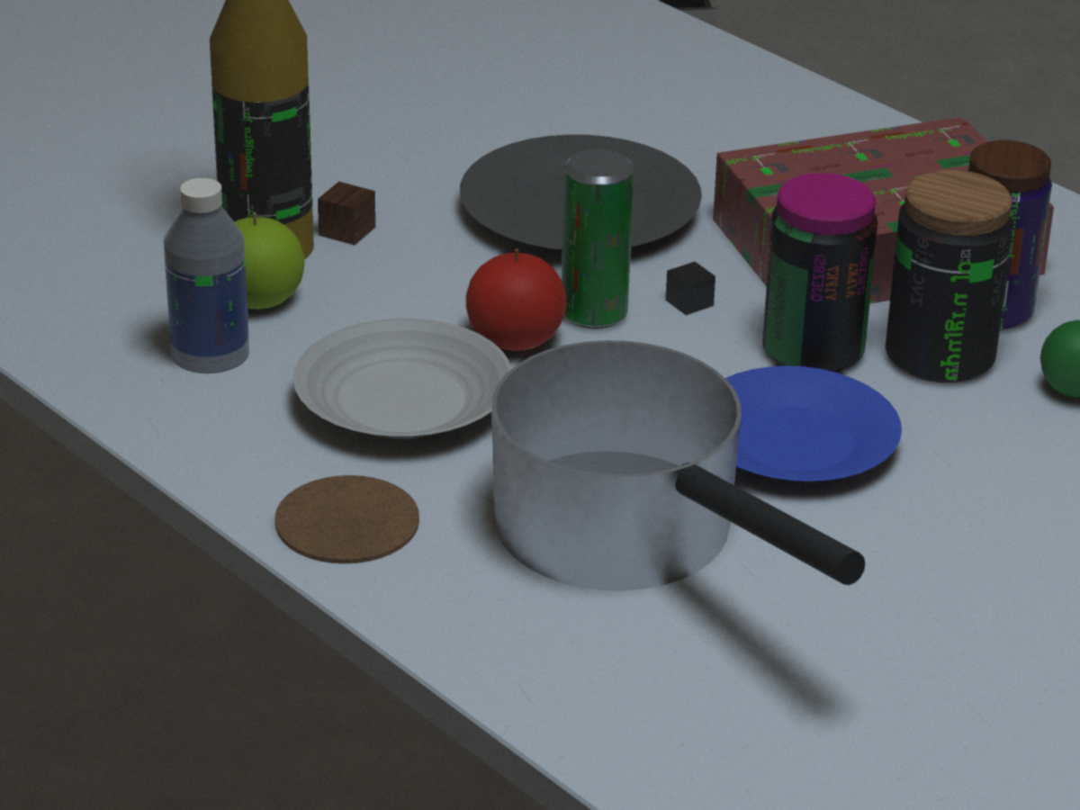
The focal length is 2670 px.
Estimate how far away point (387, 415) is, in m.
1.969
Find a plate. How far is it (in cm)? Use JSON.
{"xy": [535, 184], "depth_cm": 227.2}
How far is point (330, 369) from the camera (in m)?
2.005
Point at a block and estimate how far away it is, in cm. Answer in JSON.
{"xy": [346, 212], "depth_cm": 217.3}
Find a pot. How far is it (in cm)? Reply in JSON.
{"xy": [630, 433], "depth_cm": 192.5}
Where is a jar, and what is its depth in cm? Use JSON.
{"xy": [949, 275], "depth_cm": 197.0}
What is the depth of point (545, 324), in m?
2.023
